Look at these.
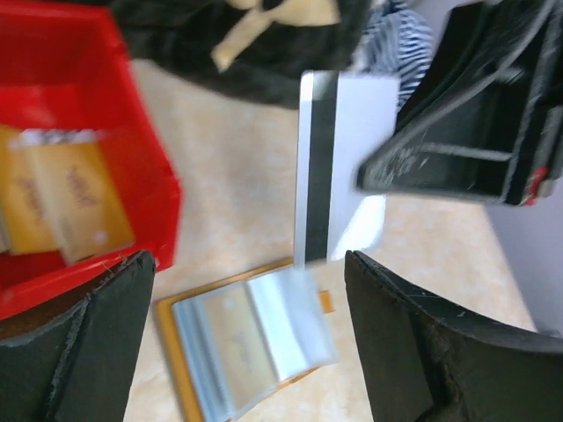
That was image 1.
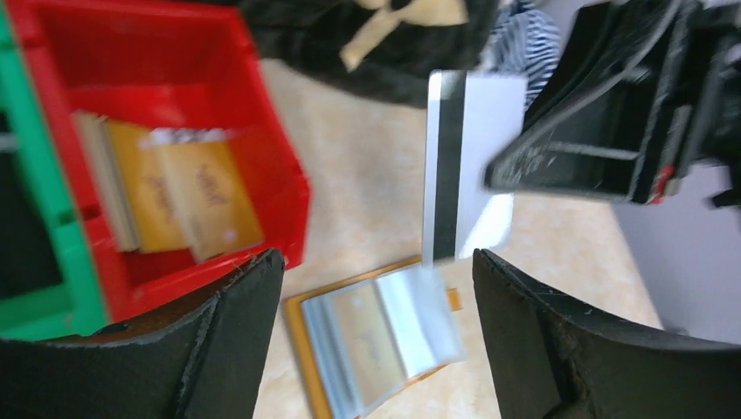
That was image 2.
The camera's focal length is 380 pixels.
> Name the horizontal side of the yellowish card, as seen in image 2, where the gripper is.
Right
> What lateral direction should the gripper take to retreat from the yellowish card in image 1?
Right
